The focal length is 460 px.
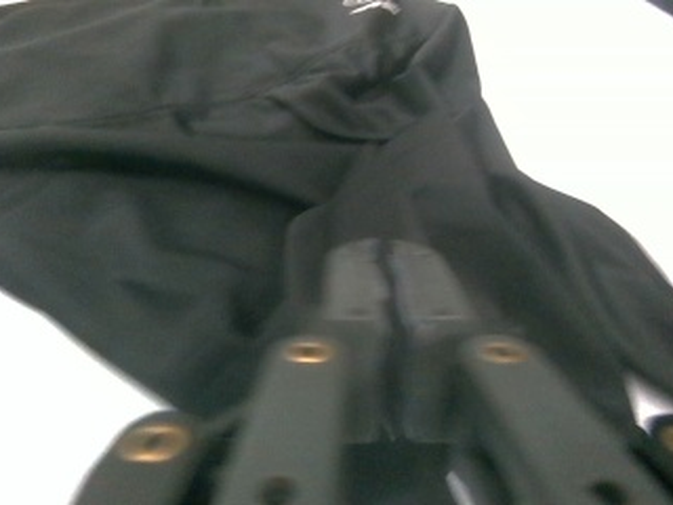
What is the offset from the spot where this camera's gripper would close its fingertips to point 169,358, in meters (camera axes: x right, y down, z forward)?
(-0.060, 0.025, 0.025)

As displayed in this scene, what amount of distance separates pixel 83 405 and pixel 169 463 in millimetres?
107

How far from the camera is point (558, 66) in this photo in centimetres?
34.3

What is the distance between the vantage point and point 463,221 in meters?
0.20

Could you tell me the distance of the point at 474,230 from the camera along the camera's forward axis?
196 mm

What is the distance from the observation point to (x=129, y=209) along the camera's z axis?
0.17 metres

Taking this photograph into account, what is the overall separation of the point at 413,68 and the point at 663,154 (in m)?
0.19

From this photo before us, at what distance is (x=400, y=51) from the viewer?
26.0 centimetres

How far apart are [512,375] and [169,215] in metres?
0.15

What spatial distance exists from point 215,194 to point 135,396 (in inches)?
3.33

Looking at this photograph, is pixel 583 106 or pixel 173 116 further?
pixel 583 106

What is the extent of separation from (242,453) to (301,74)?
217 mm

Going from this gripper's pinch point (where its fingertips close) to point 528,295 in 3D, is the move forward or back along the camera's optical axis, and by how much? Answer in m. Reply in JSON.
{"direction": "forward", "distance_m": 0.071}

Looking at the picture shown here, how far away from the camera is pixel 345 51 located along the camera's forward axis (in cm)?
25.1

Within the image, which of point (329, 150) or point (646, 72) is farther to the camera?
point (646, 72)

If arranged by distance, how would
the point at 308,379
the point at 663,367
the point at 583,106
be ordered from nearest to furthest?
1. the point at 308,379
2. the point at 663,367
3. the point at 583,106

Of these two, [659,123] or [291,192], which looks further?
[659,123]

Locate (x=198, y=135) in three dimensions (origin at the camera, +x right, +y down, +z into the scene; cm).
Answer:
(-6.0, -5.1, 19.9)

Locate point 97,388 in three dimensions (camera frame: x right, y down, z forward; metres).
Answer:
(-0.074, 0.042, 0.140)

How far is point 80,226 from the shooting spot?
0.17 m

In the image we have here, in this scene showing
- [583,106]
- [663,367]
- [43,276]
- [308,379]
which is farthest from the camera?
[583,106]

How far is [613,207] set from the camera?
0.862 ft

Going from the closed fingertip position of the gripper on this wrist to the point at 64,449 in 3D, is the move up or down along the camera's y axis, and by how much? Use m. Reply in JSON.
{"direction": "down", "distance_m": 0.051}

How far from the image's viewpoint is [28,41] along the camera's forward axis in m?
0.23

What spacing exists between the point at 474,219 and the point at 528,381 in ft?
0.47

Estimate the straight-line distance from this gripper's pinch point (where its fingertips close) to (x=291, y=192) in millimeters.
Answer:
88

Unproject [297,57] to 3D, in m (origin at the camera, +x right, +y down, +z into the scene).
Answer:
(-0.021, -0.105, 0.245)
